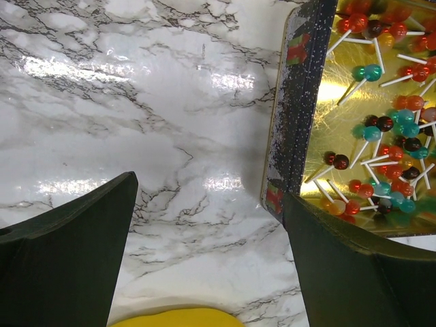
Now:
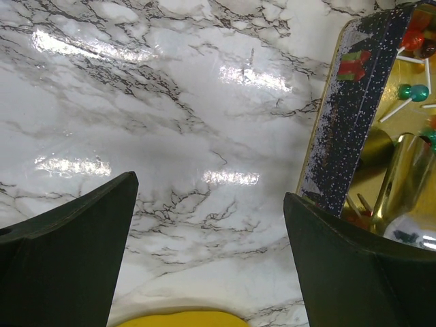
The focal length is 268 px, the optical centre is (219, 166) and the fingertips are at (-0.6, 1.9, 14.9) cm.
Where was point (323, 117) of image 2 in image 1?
[278, 104]
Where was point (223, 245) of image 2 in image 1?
[200, 240]
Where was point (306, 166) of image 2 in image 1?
[269, 154]
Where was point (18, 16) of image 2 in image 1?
out of view
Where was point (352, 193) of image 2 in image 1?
[321, 178]
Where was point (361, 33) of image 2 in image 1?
[301, 17]
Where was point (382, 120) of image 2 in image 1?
[341, 103]
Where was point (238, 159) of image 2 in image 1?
[204, 152]
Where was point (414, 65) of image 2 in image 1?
[365, 46]
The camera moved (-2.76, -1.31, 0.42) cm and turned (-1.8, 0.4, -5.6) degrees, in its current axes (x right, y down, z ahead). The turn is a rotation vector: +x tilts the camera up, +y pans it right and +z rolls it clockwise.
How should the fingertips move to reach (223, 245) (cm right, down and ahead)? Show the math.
Match in image 1: (200, 240)
Lens distortion: small
With the camera's turn undone = (200, 240) rotated by (1.8, -0.4, 5.6) degrees = (192, 229)
Disparity in x = 192 - 223 = -31 px
Pixels from centre = 192 - 219 = -27 px
Depth = (focal length · move right - pixels from centre · move ahead) / disparity = (268 · (-2.76) - (-27) · 0.42) / (-31) = (-739.68 - (-11.34)) / (-31) = -728.34 / (-31) = 23.5 cm
Right of the camera = (x - centre x) · depth / focal length = (223 - 219) · 23.5 / 268 = 0.4 cm
Down from the camera = (y - centre y) · depth / focal length = (245 - 166) · 23.5 / 268 = 6.9 cm
Offset = (right, down, depth) - fingertips = (0.4, 6.9, 23.5) - (-0.6, 1.9, 14.9) = (1.0, 5.0, 8.6) cm
If I closed now, would that point be between the fingertips? no
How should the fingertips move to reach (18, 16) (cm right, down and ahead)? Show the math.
Match in image 1: out of view, so can't triangulate
Depth by eye ≈ 15.2 cm
Right of the camera ≈ -11.6 cm
Down from the camera ≈ -8.6 cm
Offset = (right, down, depth) - fingertips = (-11.6, -8.6, 15.2) - (-0.6, 1.9, 14.9) = (-11.0, -10.5, 0.3) cm
If I closed now, would that point be between the fingertips? no
